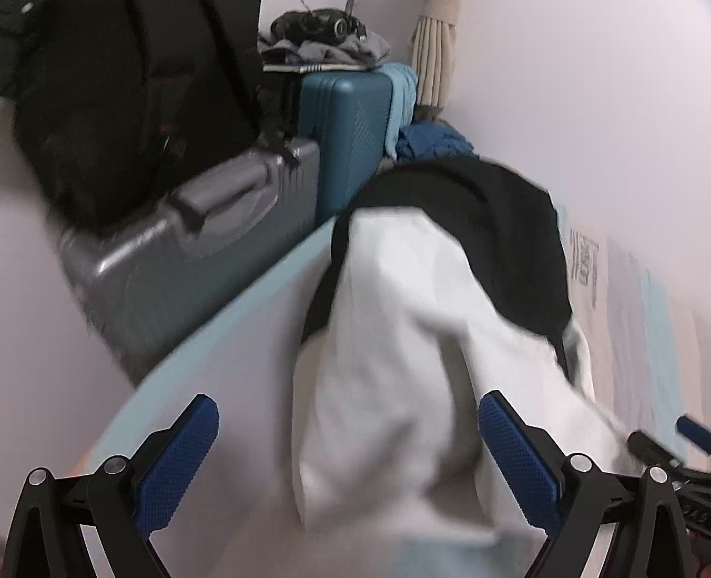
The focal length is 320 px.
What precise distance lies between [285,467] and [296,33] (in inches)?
28.18

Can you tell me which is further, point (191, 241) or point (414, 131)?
point (414, 131)

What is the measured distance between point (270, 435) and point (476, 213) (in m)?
0.29

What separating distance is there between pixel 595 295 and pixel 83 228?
927mm

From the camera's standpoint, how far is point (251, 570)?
0.627 feet

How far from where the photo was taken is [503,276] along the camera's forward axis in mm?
270

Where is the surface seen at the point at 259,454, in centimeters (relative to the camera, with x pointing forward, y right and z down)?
(27.3, -9.2, 15.8)

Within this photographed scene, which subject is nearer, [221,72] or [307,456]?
[307,456]

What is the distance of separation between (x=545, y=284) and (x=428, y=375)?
201 mm

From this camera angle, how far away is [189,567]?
0.580ft

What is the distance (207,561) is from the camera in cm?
18.7

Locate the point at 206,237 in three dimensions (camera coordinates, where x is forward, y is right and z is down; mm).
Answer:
(383, -190, -69)

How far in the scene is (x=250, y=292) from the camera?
458 millimetres

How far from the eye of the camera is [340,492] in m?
0.18

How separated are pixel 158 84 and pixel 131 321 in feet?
0.91

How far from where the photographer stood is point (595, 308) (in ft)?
1.88

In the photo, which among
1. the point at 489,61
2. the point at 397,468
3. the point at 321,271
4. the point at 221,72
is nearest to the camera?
the point at 397,468

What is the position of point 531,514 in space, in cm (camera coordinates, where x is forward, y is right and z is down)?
(6.2, 4.9, 6.0)

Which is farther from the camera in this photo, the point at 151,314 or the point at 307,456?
the point at 151,314

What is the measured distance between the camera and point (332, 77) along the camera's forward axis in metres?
0.51

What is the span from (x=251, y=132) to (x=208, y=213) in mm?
153

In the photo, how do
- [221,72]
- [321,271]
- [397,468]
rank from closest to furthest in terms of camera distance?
[397,468] < [221,72] < [321,271]

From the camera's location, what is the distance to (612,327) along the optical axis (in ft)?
1.79
